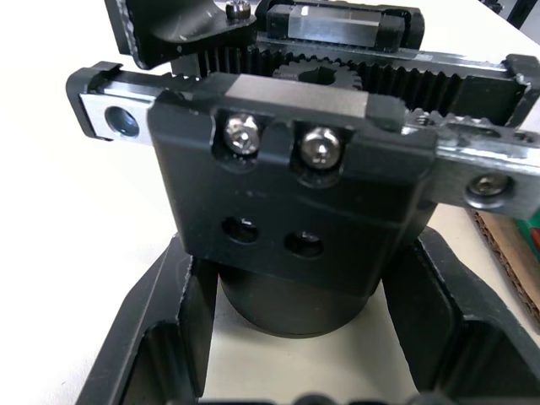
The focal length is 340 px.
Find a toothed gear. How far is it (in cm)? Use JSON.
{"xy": [315, 72], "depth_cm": 6.7}
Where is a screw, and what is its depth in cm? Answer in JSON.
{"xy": [242, 138], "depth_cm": 5.3}
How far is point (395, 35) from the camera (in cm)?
7.0
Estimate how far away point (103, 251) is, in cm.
10.4
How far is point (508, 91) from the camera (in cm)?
6.4
